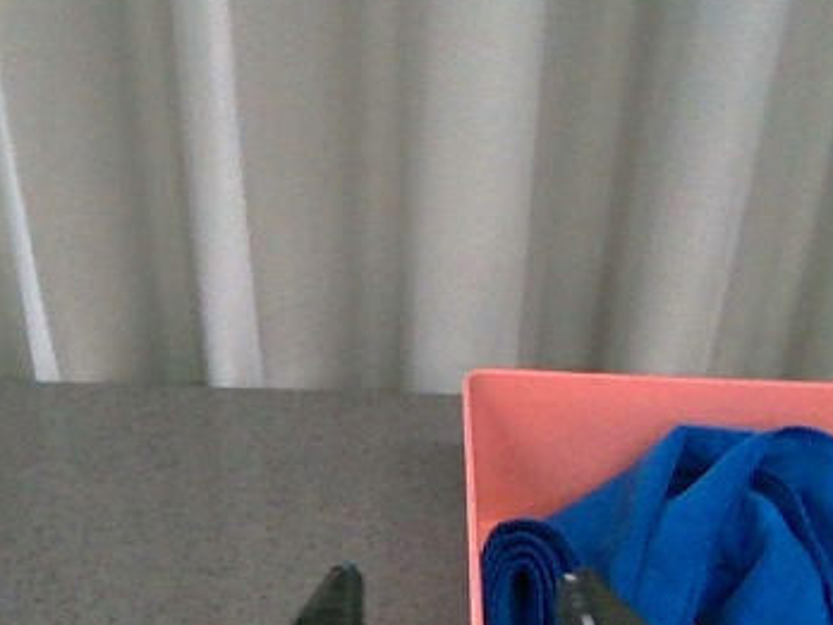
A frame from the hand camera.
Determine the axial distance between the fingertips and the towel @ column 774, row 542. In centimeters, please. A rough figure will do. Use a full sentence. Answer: Looking down the gripper's axis, the fingertips are behind the towel @ column 774, row 542 by 28 cm.
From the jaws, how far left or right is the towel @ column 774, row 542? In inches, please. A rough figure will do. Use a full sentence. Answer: The arm's lateral step to align the jaws with the towel @ column 774, row 542 is 7 in right.
